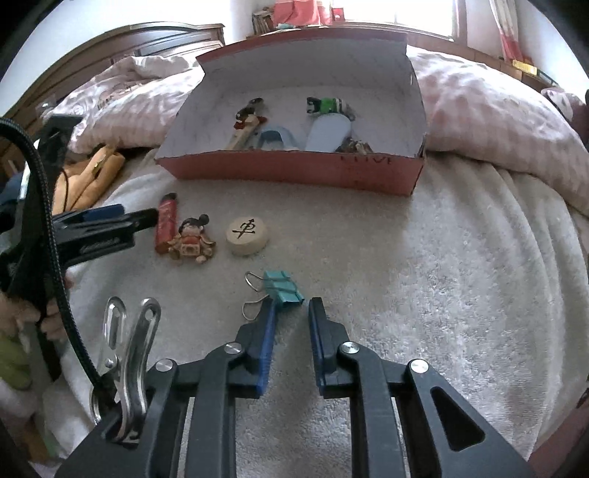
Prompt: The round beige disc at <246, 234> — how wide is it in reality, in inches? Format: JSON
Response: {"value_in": 1.2}

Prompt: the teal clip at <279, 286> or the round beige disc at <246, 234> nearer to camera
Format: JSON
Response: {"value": "teal clip"}

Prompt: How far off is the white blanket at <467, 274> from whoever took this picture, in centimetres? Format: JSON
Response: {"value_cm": 12.4}

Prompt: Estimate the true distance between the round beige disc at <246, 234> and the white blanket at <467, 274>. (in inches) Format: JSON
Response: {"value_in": 6.4}

